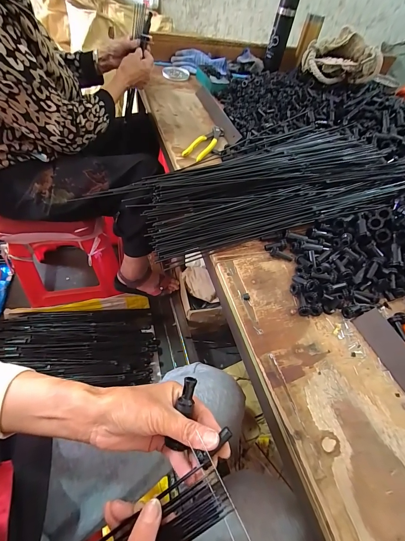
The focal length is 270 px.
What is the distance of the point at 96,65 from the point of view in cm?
78.5

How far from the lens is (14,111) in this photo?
1.797ft

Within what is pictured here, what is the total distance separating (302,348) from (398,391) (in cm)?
13.1

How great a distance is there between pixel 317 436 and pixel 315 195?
0.421m

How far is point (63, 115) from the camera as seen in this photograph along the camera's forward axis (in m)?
0.592

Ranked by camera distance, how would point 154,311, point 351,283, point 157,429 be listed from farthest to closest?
point 154,311 > point 351,283 > point 157,429

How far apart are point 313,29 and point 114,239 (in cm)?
115.6

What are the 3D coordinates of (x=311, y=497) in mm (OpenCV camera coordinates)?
(114, 238, 280)

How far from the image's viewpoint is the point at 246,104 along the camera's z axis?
76.9 cm

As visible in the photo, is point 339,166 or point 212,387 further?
point 339,166

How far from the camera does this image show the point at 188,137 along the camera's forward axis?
0.675 m

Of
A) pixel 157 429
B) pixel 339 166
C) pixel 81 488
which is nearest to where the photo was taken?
pixel 157 429

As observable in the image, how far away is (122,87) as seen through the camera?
0.721m

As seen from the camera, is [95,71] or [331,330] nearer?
[331,330]

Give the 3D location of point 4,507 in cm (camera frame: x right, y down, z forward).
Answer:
(-21.7, 25.8, 29.1)

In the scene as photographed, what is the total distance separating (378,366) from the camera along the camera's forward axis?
1.213ft

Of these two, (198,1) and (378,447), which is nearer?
(378,447)

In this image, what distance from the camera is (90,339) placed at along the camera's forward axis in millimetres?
1002

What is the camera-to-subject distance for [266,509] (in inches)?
12.75

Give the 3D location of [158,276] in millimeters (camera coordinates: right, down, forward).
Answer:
(-167, 23, 1003)

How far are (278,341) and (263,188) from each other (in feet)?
1.003

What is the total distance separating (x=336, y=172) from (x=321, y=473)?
53.1 centimetres

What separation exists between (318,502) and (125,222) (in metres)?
0.717
